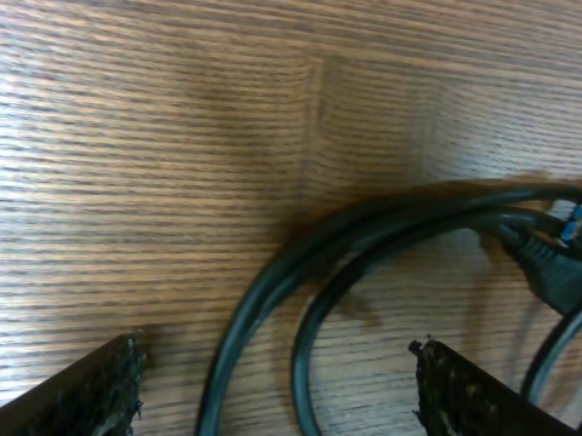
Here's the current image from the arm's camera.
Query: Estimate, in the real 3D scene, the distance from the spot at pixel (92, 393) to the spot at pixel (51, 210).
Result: 4.1 cm
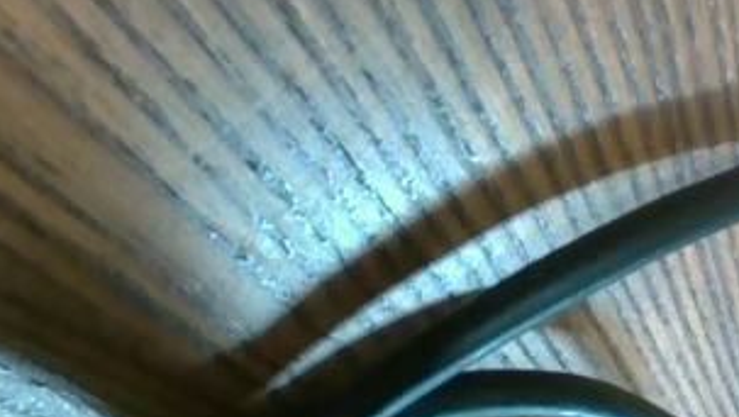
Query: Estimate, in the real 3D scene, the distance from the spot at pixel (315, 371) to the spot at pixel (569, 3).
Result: 4.3 cm
